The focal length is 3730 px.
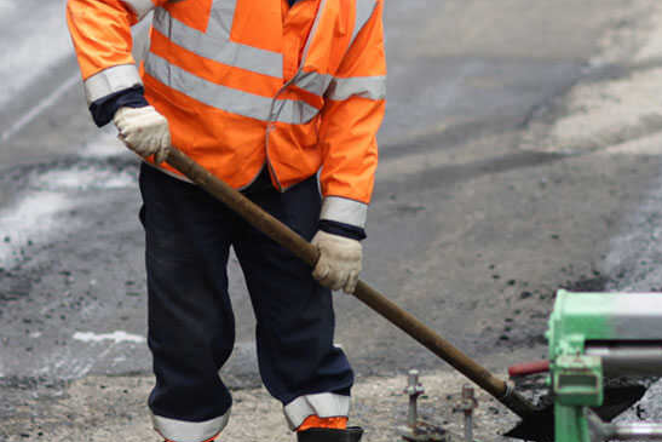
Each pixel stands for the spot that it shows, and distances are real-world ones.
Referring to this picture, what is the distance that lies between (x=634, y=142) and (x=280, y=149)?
7311 mm

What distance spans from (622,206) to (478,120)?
2179 mm

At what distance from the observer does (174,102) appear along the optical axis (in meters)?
9.07

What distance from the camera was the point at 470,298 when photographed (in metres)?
12.9

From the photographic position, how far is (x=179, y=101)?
9.05m

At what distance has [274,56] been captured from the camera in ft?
29.4

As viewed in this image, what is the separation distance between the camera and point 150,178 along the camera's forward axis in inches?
366

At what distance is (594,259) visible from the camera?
13.6m

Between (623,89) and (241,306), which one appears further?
(623,89)

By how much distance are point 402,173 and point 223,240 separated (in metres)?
6.23

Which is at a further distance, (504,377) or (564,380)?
(504,377)

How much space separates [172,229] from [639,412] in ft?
6.91

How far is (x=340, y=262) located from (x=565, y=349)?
2.13m

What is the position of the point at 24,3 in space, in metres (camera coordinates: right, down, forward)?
(-1.63, -1.16, 19.90)

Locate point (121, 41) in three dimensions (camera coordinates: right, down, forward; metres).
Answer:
(-0.49, -0.42, 8.68)

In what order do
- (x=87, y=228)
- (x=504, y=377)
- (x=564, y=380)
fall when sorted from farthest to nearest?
(x=87, y=228), (x=504, y=377), (x=564, y=380)

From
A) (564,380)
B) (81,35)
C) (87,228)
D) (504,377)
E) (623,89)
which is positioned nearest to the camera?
(564,380)

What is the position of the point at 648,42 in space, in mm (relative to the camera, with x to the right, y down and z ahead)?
(1607, -902, 18890)

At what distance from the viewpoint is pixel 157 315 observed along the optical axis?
9.40 metres

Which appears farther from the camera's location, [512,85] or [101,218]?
[512,85]

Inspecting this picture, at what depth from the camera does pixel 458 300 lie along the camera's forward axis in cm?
1289

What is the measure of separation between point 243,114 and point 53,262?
4877 mm

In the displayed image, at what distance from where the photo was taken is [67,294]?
13193 mm
